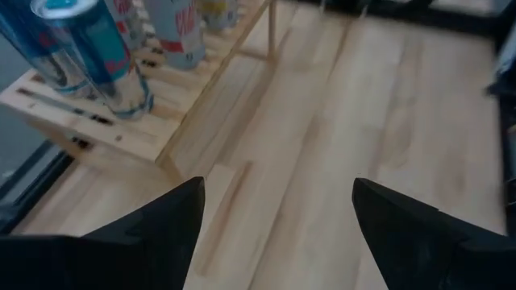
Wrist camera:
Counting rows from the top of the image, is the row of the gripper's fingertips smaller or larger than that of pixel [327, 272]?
Smaller.
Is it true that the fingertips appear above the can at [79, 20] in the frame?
No.
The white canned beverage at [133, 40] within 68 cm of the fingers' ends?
Yes.
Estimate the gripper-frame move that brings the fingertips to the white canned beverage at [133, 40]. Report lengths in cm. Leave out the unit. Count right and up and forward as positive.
-18.8, 7.3, 29.4
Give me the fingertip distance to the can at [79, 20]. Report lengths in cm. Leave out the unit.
21.6
